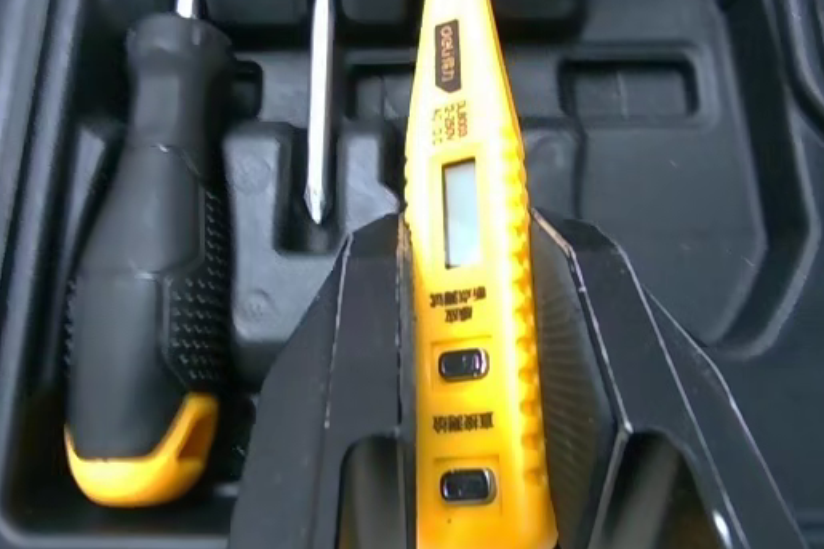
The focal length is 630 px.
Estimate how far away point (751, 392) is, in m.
0.10
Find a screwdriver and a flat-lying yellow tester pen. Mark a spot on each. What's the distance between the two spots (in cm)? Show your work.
Screwdriver: pixel (149, 303), depth: about 10.5 cm
Flat-lying yellow tester pen: pixel (484, 484), depth: about 8.0 cm
Difference across the image: about 5.8 cm
Depth difference = 10.5 - 8.0 = 2.5 cm
Straight-line distance = sqrt(difference across the image^2 + depth difference^2) = sqrt(5.8^2 + 2.5^2) = 6.3 cm
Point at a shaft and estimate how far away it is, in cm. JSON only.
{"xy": [324, 23], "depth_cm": 12.7}
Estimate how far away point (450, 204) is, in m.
0.10
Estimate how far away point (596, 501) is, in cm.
6.2
